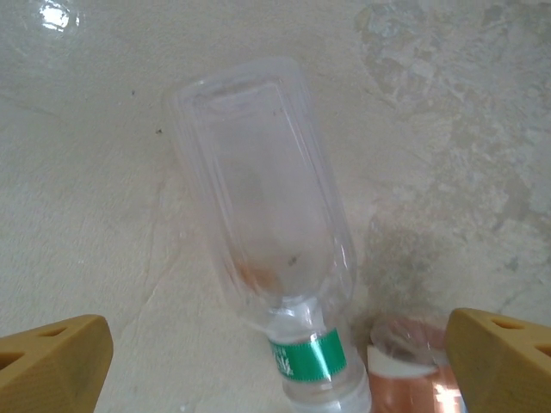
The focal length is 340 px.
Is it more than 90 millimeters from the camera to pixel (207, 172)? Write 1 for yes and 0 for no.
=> 1
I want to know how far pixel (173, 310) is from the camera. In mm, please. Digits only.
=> 172
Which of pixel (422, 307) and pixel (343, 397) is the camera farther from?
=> pixel (422, 307)
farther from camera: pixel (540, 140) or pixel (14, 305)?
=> pixel (540, 140)
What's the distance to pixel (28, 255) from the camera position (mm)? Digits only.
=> 160
